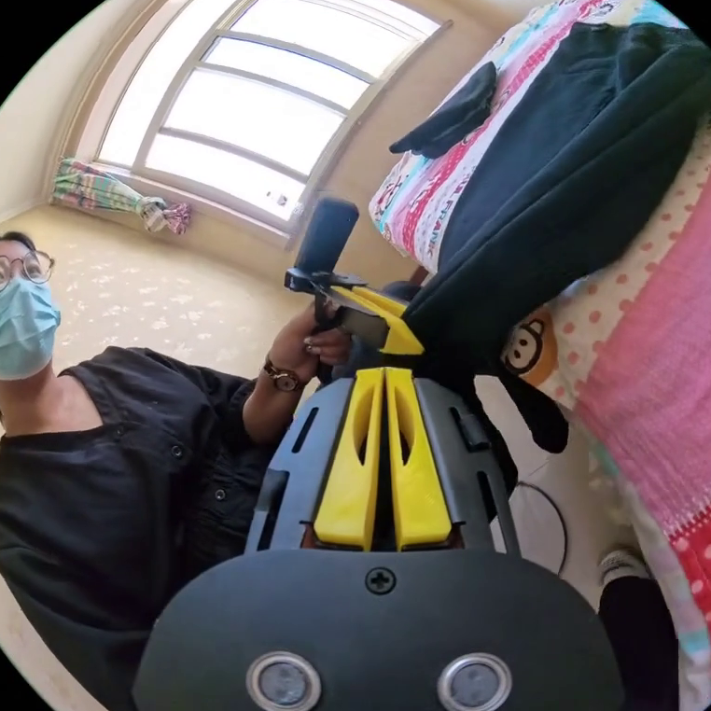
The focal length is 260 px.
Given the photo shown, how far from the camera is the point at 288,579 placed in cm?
4.1

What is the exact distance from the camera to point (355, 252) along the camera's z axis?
1597 mm

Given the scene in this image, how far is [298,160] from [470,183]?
1607 mm

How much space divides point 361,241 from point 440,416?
5.378 ft

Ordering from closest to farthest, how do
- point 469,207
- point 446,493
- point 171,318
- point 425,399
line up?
point 446,493 → point 425,399 → point 469,207 → point 171,318

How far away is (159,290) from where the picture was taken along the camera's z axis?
1.023m

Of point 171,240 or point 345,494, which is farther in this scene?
point 171,240

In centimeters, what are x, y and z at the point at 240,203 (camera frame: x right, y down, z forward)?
(-77.5, -100.8, 150.0)

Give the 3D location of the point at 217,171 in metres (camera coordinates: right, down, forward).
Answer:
(-0.936, -1.235, 1.384)

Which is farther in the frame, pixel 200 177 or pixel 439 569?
pixel 200 177

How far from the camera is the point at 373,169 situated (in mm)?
1300

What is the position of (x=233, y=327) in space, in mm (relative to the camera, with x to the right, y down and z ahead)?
(-558, -137, 1130)

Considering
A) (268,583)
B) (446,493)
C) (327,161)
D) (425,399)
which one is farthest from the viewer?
(327,161)

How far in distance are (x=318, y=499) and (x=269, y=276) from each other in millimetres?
1796

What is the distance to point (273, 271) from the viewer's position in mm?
1656

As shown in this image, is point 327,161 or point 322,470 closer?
point 322,470

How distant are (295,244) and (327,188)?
15.99 inches

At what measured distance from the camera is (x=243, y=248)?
1543 millimetres

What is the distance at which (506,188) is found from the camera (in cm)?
22.4

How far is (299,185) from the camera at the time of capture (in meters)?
1.504

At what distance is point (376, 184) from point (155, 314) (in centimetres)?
131.5

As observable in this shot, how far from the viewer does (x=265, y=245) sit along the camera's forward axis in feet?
5.100

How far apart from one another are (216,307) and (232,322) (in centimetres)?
12.9
